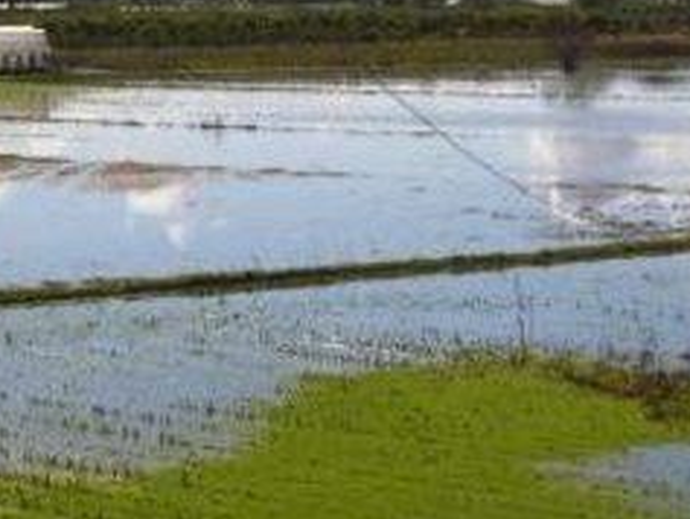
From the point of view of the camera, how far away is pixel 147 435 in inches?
800

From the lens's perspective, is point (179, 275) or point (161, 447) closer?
point (161, 447)

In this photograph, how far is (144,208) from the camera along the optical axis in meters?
42.9

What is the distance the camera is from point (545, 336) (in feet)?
87.5

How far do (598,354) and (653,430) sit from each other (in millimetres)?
4481

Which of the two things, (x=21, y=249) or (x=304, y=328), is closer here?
(x=304, y=328)

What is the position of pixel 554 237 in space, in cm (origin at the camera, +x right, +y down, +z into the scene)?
(426, -44, 3741)

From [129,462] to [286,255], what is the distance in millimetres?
16611

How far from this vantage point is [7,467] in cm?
1870

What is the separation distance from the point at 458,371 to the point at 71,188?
23.9 metres

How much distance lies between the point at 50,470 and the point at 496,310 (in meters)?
12.0

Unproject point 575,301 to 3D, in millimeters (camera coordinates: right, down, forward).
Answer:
(3748, 688, 29969)

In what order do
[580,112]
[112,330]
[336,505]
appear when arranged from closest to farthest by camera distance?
[336,505] → [112,330] → [580,112]

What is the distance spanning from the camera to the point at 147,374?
2412cm

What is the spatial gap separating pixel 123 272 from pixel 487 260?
6648 millimetres

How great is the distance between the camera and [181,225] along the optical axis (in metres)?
40.2

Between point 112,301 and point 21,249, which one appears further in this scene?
point 21,249

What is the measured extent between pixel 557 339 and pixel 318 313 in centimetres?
435

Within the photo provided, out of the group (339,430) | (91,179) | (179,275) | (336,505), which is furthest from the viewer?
(91,179)

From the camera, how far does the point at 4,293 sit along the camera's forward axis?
30418 mm

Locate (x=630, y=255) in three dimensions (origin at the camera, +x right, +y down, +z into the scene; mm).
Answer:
(5416, -84, 34872)

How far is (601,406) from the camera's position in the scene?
71.5ft

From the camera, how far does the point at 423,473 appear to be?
18.3 metres
